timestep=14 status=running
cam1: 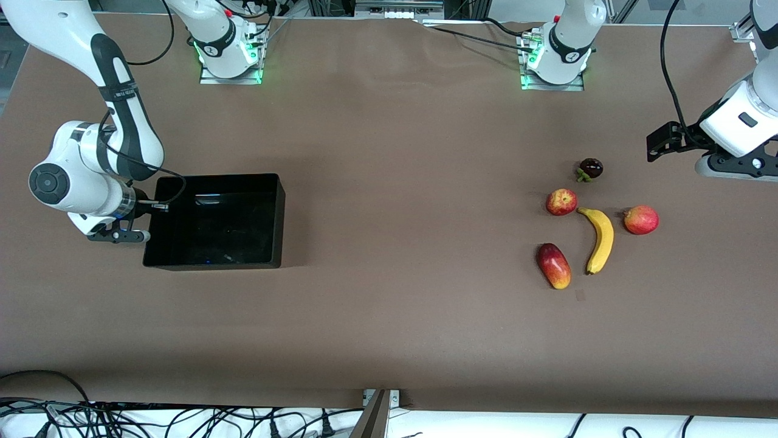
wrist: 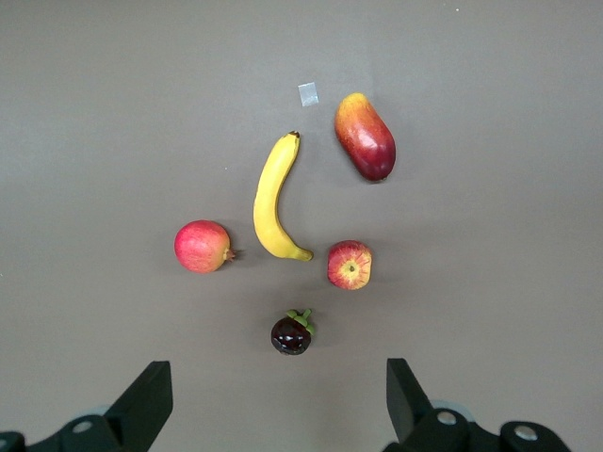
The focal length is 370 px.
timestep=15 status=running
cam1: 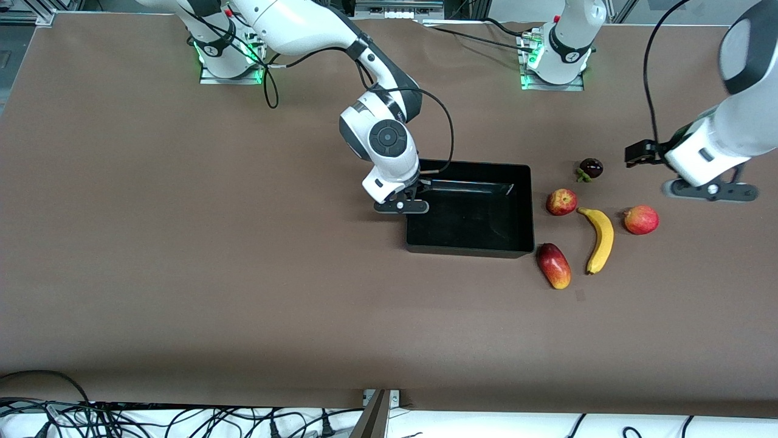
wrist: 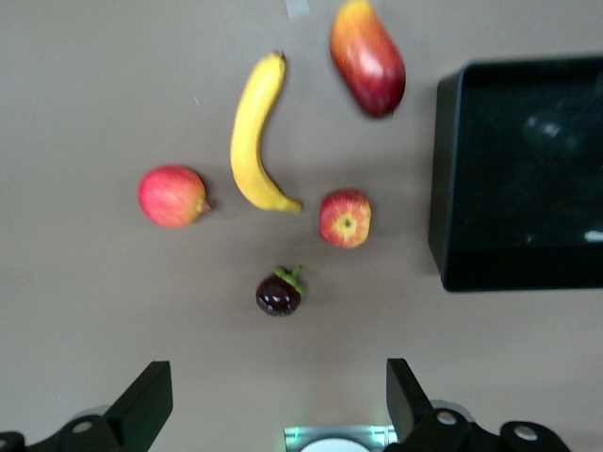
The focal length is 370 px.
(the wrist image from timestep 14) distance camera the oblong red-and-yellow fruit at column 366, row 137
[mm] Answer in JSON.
{"estimate_mm": 472}
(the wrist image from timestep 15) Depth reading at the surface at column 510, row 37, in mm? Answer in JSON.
{"estimate_mm": 405}
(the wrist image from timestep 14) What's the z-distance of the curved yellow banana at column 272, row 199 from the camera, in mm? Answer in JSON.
{"estimate_mm": 517}
